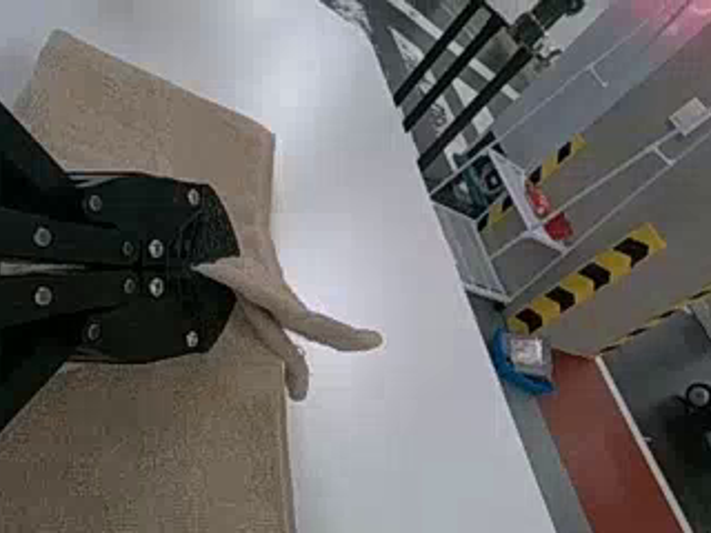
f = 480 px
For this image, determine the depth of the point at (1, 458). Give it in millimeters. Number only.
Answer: 213
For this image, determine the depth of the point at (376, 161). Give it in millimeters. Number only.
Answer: 620
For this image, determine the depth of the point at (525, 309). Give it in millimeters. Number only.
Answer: 2294
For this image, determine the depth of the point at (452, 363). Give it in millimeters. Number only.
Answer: 456
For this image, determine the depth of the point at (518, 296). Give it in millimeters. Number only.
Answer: 2343
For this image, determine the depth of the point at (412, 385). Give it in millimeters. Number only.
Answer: 404
